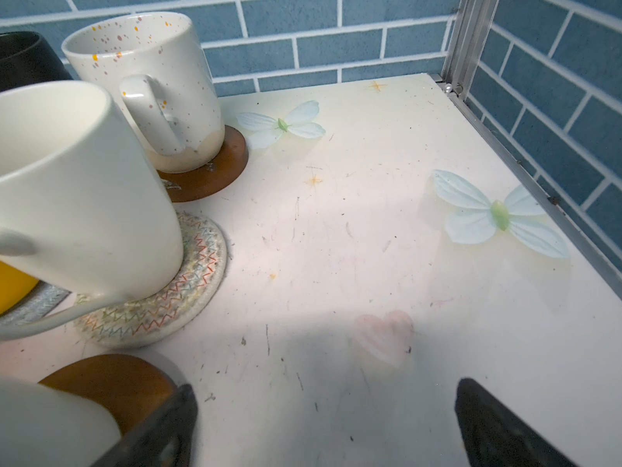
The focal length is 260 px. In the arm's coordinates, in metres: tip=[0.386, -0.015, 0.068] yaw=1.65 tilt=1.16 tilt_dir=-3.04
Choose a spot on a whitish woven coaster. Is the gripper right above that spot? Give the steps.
Whitish woven coaster: at (185, 291)
Spot straight below the gripper: (327, 421)
Error right in the image: about -0.096 m
Error up in the image: about 0.071 m
Image right, in the arm's axes = (cos(yaw), sin(yaw)) = (cos(1.65), sin(1.65)) = (-0.079, 0.997)
Image up, in the arm's axes = (-sin(yaw), cos(yaw)) = (-0.997, -0.079)
Move = error right * image right + error up * image up = -0.096 * (-0.079, 0.997) + 0.071 * (-0.997, -0.079) = (-0.063, -0.101) m
Goal = tip + move = (0.386, -0.015) + (-0.063, -0.101) = (0.323, -0.116) m
Length of the move = sqrt((-0.063)^2 + (-0.101)^2) = 0.119 m
Lined up (within 0.02 m)? 0.119 >= 0.02, so no
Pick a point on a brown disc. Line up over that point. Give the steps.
Brown disc: at (226, 169)
Spot straight below the gripper: (327, 421)
Error right in the image: about -0.093 m
Error up in the image: about 0.192 m
Image right, in the arm's axes = (cos(yaw), sin(yaw)) = (cos(1.65), sin(1.65)) = (-0.079, 0.997)
Image up, in the arm's axes = (-sin(yaw), cos(yaw)) = (-0.997, -0.079)
Move = error right * image right + error up * image up = -0.093 * (-0.079, 0.997) + 0.192 * (-0.997, -0.079) = (-0.184, -0.108) m
Goal = tip + move = (0.386, -0.015) + (-0.184, -0.108) = (0.202, -0.123) m
Length of the move = sqrt((-0.184)^2 + (-0.108)^2) = 0.213 m
Lined up to begin with (within 0.02 m)? 0.213 >= 0.02, so no
